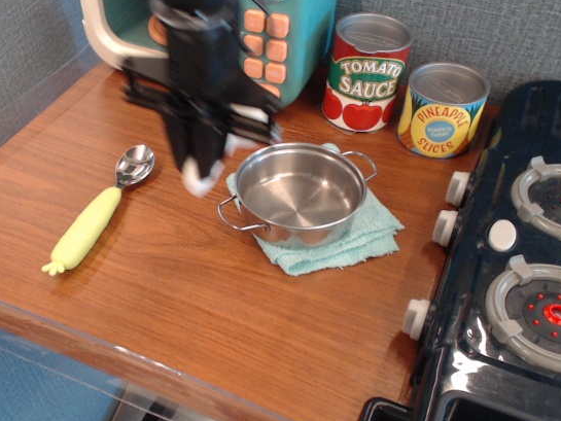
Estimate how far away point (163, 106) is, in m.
0.371
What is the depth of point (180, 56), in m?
0.341
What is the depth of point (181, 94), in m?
0.357
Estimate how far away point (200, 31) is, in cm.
32.0
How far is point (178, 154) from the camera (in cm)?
39.4
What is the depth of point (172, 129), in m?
0.379
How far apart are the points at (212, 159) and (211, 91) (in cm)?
4.6
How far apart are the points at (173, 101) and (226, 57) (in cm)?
4.2
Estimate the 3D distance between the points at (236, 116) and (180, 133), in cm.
3.7
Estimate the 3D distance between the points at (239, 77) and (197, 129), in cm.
5.1
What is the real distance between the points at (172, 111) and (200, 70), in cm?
3.7
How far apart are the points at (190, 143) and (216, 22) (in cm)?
9.3
